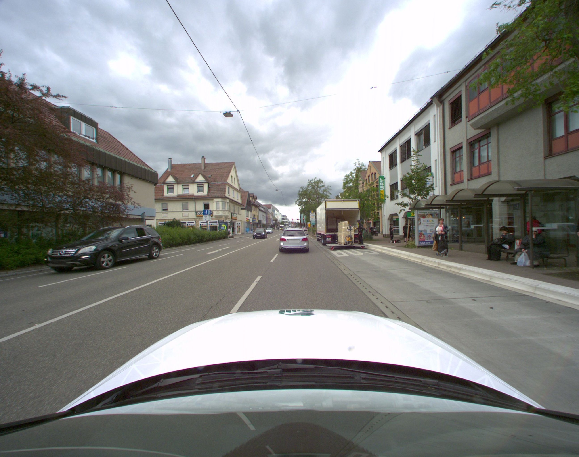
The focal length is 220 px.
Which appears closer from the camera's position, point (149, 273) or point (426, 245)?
point (149, 273)

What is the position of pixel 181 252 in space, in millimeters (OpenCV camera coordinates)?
(-7542, 1672, 14559)

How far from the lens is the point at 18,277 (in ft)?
25.6

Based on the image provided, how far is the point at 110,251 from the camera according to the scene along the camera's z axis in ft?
29.2

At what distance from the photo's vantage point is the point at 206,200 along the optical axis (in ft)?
130

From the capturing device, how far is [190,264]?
9142mm

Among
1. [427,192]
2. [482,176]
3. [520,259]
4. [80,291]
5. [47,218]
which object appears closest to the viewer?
[80,291]

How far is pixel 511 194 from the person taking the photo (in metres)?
7.77

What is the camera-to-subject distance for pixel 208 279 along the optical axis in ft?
21.0

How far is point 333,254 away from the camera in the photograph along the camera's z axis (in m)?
12.0

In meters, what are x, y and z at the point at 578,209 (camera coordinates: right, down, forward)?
(7.65, -0.47, 5.82)

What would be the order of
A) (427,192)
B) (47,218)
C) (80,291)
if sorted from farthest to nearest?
(427,192), (47,218), (80,291)

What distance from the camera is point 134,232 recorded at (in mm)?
12151

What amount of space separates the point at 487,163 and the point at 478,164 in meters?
0.86

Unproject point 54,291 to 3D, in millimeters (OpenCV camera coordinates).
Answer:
(-5869, 1561, 5325)

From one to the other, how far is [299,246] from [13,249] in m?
12.6

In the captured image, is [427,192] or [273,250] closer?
[273,250]

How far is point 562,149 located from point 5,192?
2462 cm

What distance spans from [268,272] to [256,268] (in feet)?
2.79

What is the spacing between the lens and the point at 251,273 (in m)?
7.20

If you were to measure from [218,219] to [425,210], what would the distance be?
34.4 meters

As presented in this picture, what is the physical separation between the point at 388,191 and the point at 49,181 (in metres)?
26.9

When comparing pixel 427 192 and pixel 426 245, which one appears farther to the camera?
pixel 427 192
